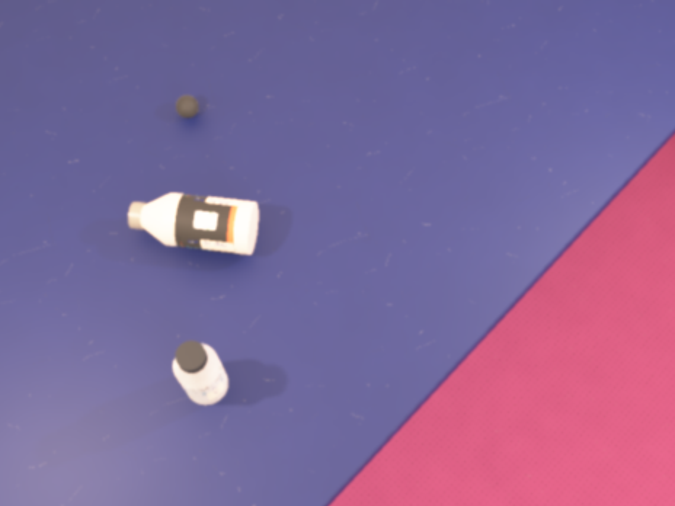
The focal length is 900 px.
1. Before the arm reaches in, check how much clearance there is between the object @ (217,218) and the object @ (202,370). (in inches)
4.9in
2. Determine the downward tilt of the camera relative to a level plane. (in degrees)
66 deg
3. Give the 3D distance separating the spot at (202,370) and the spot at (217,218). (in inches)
7.2in
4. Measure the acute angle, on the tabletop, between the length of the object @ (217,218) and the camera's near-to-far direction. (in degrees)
79 deg
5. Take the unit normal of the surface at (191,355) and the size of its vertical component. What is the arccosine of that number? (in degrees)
0 deg
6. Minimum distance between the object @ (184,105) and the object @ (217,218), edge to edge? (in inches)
4.6in
